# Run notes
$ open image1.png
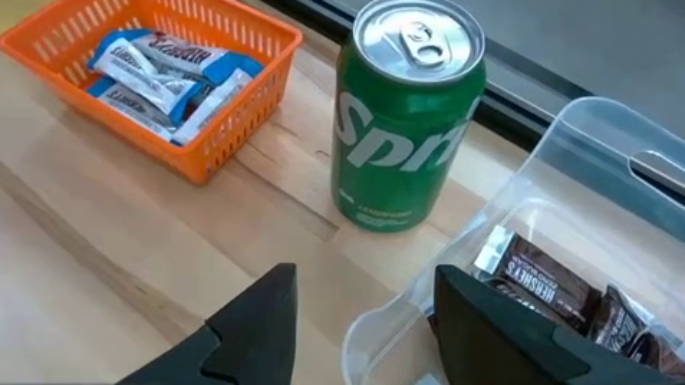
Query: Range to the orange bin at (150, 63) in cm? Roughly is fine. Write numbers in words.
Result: thirty-one centimetres
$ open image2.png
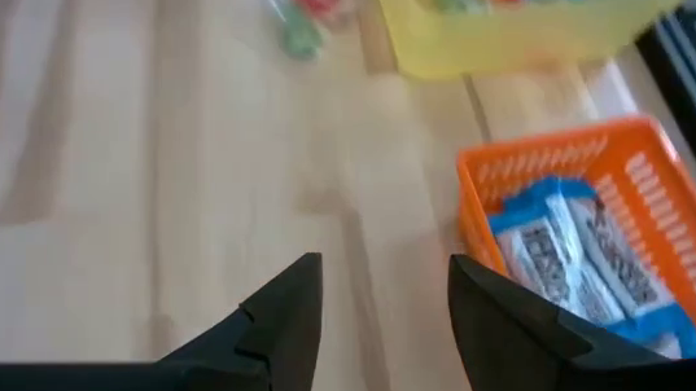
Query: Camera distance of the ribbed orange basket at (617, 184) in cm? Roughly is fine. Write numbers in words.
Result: twenty-four centimetres
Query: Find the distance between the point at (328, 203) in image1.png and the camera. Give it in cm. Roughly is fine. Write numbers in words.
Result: twenty-nine centimetres
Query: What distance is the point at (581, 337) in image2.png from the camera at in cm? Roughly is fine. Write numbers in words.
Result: six centimetres
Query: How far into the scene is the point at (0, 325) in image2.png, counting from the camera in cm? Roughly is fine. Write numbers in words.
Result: twenty-two centimetres
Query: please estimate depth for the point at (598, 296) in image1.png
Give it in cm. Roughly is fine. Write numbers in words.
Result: twenty-six centimetres
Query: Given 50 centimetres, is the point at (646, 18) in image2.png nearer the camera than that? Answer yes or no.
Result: yes
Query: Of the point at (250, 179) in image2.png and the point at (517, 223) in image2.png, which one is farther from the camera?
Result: the point at (250, 179) in image2.png
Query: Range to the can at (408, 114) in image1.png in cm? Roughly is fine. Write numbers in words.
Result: nineteen centimetres
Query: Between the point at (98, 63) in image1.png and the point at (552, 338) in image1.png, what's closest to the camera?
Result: the point at (552, 338) in image1.png
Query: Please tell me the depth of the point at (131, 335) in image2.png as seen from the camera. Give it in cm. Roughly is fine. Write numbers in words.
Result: twenty-two centimetres
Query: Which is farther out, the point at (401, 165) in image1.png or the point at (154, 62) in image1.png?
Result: the point at (154, 62) in image1.png
